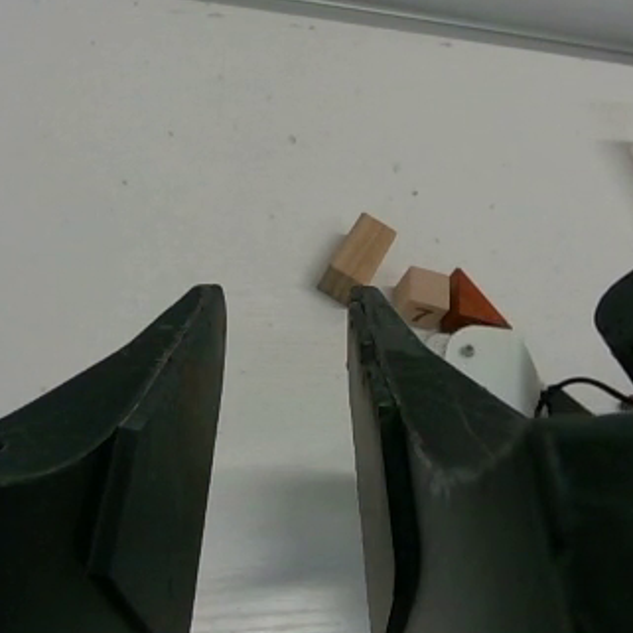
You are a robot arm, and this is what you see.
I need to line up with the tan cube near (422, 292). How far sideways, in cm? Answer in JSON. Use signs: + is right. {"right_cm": 8.0}
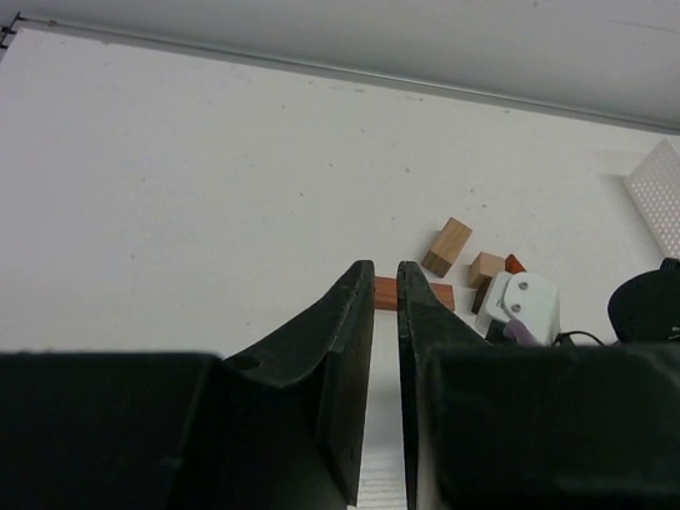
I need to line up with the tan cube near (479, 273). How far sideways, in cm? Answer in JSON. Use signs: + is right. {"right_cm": 8.6}
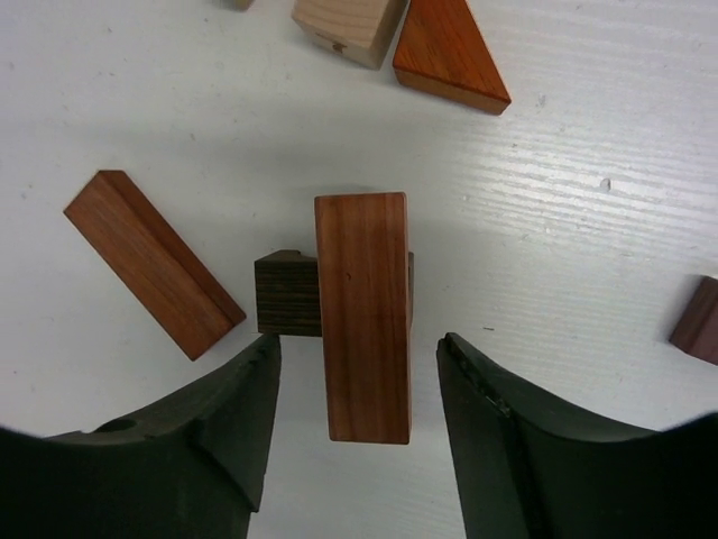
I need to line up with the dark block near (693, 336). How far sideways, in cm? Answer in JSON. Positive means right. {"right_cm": 12.6}
